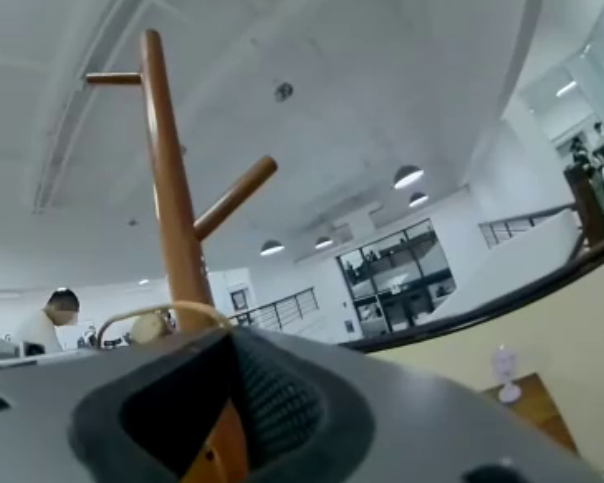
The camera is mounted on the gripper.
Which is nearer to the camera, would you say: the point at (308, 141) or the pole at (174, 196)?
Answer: The pole at (174, 196)
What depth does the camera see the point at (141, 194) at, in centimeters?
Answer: 375.9 centimeters
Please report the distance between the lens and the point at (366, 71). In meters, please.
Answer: 3.070 meters
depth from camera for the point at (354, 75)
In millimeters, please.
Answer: 3048 millimeters
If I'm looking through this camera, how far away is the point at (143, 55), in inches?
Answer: 8.6 inches
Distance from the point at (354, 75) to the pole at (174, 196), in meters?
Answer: 3.721 meters
